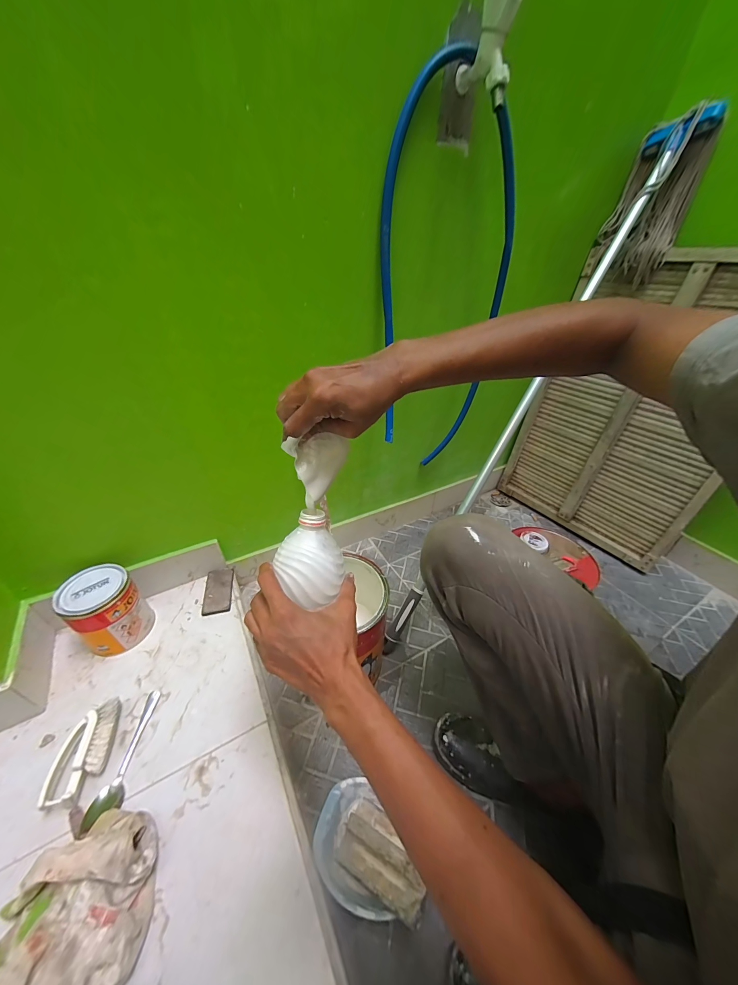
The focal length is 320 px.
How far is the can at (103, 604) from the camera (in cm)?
60.4
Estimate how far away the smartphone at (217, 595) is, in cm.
71.6
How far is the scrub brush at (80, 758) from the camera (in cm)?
47.7
